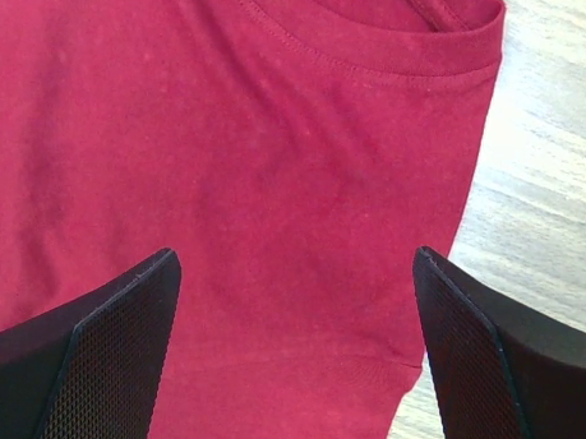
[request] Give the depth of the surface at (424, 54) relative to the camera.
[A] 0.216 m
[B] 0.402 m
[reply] A
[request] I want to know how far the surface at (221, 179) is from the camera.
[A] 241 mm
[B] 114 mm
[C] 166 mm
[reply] A
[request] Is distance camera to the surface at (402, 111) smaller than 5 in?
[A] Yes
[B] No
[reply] B
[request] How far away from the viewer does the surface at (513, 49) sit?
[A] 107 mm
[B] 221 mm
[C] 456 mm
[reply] B
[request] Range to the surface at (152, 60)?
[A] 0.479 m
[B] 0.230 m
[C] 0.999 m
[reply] B
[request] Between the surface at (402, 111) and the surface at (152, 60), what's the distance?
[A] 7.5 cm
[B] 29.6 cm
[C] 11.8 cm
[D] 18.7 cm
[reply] C
